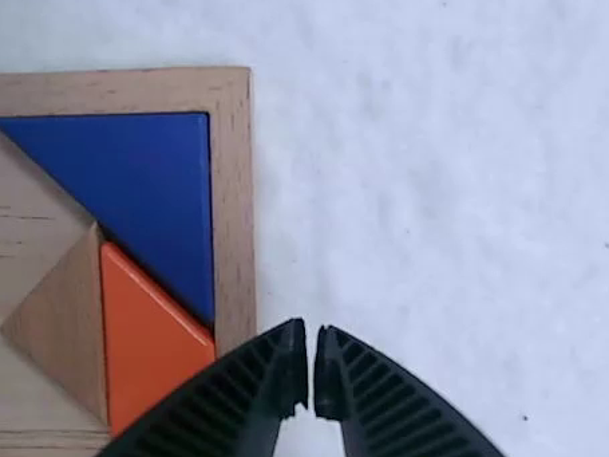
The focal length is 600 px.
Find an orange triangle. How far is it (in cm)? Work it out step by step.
Location: (155, 346)
Endpoints: (105, 338), (207, 332)
Size in pixels = sqrt((207 - 105)^2 + (338 - 332)^2) = 102 px
True size ≈ 2.3 cm
Depth = focal length * true size / size in pixels = 600 * 2.3 / 102 = 13.5 cm
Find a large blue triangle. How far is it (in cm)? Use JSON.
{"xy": [135, 169], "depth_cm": 13.6}
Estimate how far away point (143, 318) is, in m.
0.138
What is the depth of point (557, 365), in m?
0.152
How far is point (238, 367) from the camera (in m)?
0.113
